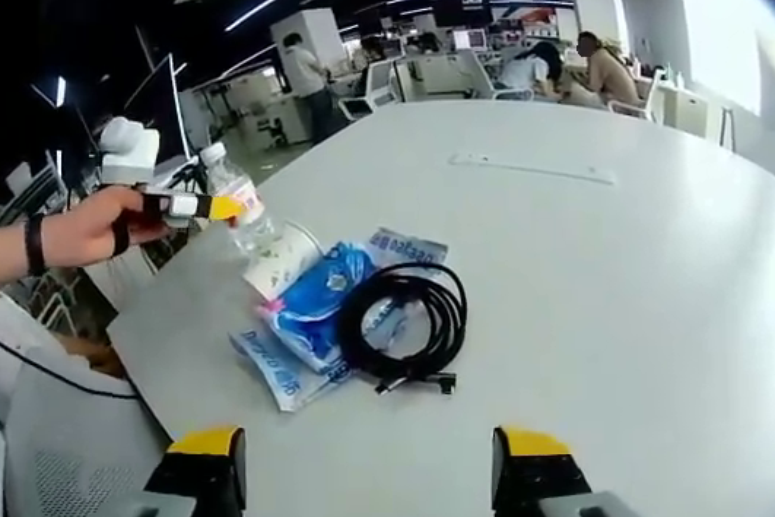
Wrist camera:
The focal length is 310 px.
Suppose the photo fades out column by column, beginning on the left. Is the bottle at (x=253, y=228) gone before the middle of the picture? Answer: yes
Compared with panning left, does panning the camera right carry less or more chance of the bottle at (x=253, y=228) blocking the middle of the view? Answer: less
